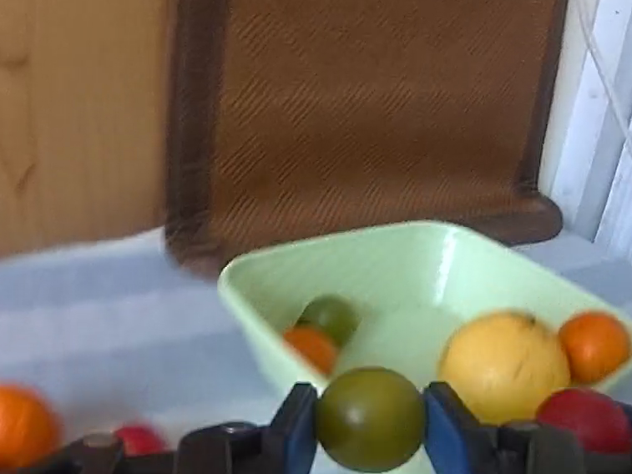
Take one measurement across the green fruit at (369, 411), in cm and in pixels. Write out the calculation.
Real span ≈ 2.5 cm
Endpoints: (369, 368), (369, 471)
Span in pixels = 471 - 368 = 103 px
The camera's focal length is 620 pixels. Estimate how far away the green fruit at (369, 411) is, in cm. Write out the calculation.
Distance = focal length · real span / span in pixels = 620 · 2.5 / 103 = 15.0 cm
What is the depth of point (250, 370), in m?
0.319
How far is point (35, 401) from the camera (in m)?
0.221
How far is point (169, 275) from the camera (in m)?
0.407
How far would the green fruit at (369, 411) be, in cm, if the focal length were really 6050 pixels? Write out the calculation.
Distance = focal length · real span / span in pixels = 6050 · 2.5 / 103 = 146.8 cm
